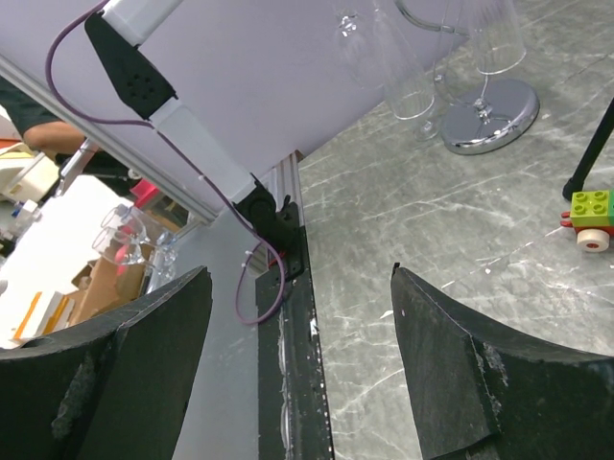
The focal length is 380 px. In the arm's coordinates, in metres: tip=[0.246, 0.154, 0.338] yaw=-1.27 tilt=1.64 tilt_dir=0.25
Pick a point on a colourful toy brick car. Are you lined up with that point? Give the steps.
Colourful toy brick car: pixel (589, 218)
Spot straight below the gripper: (519, 455)
Offset right in the image ~ 0.146 m
Offset up in the image ~ 0.181 m
Image right, in the arm's axes = (cos(yaw), sin(yaw)) = (cos(-1.27), sin(-1.27)) = (0.296, -0.955)
Image up, in the arm's axes = (-sin(yaw), cos(yaw)) = (0.955, 0.296)
Move = offset right * image right + offset up * image up = 0.146 * (0.296, -0.955) + 0.181 * (0.955, 0.296) = (0.216, -0.086) m
New position = tip + move = (0.246, 0.154) + (0.216, -0.086) = (0.462, 0.068) m
Distance to move = sqrt(0.216**2 + (-0.086)**2) = 0.232 m
Lined up (within 0.02 m)? 0.232 >= 0.02, so no
